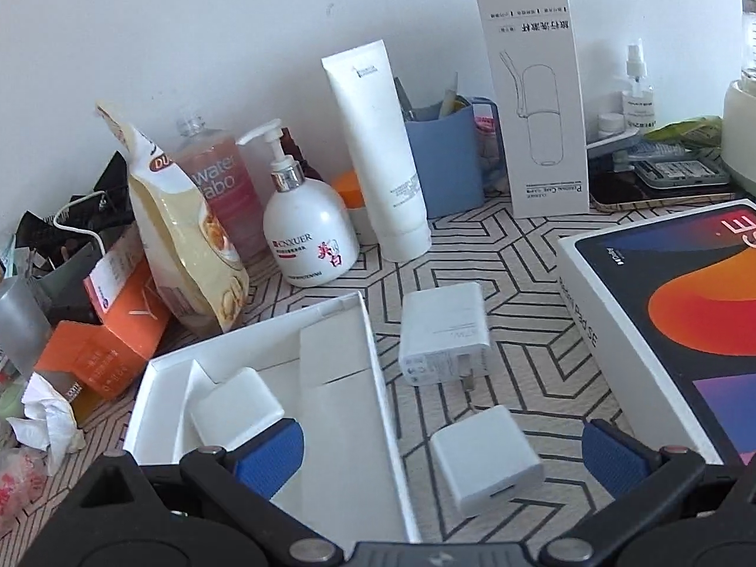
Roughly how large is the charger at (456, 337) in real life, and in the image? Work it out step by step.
True size ≈ 5.3 cm
Edges: (400, 346), (488, 332)
Apparent size = √((488 − 400)² + (346 − 332)²) = 89 px
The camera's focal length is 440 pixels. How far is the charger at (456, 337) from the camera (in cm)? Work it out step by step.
Depth = focal length × true size / apparent size = 440 × 5.3 / 89 = 26.2 cm
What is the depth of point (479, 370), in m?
0.258
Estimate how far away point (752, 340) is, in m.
0.183
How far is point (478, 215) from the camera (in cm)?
41.8
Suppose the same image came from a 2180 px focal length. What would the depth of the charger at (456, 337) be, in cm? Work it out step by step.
Depth = focal length × true size / apparent size = 2180 × 5.3 / 89 = 129.8 cm
